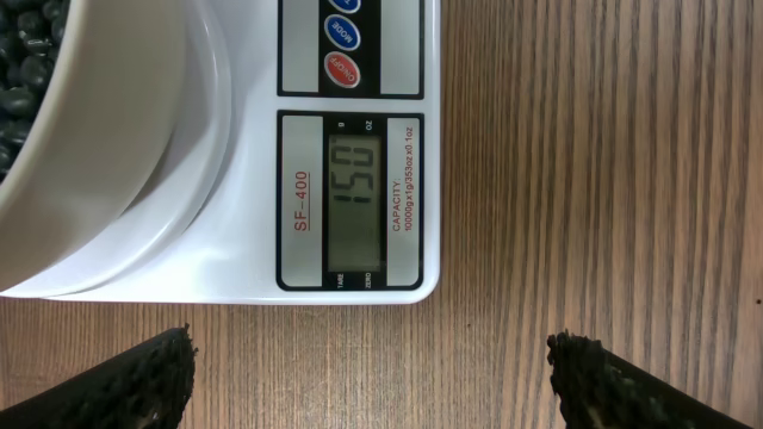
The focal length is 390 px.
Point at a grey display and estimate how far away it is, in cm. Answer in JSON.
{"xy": [355, 185], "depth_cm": 14.7}
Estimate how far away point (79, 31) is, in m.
0.07
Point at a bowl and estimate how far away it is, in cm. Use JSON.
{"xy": [104, 123], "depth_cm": 7.7}
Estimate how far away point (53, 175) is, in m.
0.07
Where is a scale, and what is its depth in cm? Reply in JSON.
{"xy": [281, 215], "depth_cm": 14.5}
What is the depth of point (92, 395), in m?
0.06
